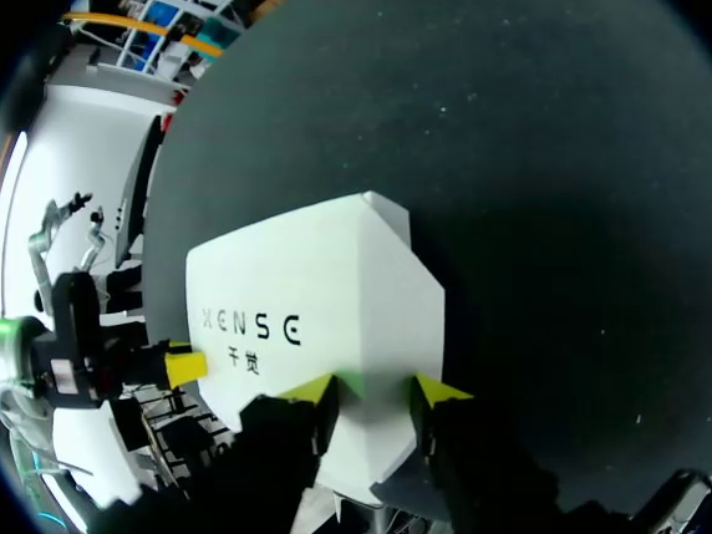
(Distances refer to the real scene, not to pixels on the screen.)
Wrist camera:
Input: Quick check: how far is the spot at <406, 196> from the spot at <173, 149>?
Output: 58.7 cm
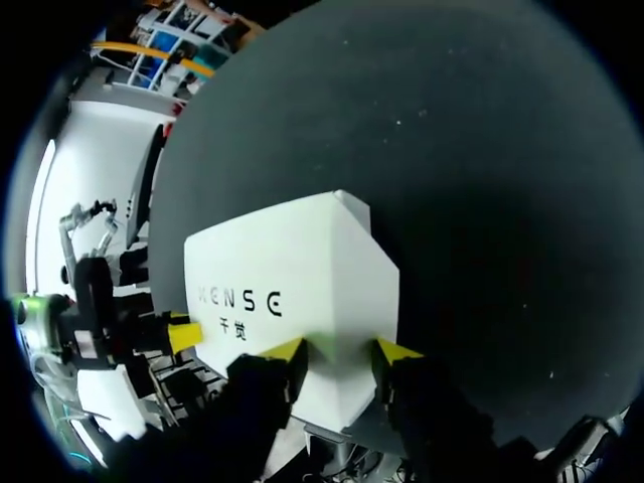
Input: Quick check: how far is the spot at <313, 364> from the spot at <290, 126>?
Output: 20.3 cm
